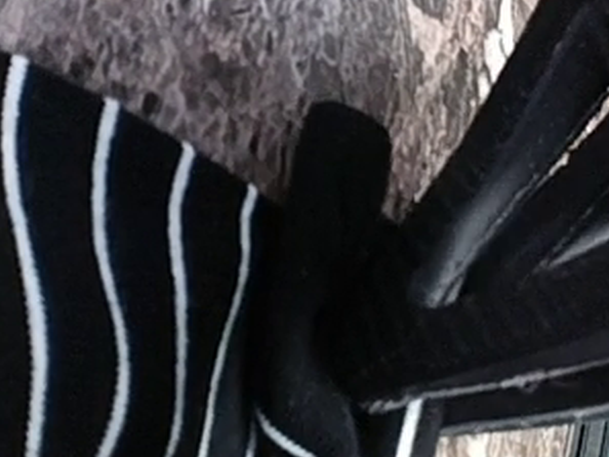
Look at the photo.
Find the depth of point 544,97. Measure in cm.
It's 8.9 centimetres away.
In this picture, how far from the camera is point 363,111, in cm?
Somewhere near 11.9 centimetres.
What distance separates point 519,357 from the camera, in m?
Maybe 0.079 metres.
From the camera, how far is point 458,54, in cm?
The camera is 14.9 centimetres from point 458,54.
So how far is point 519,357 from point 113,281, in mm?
About 48 millimetres, straight-line.
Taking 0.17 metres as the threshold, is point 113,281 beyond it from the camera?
no
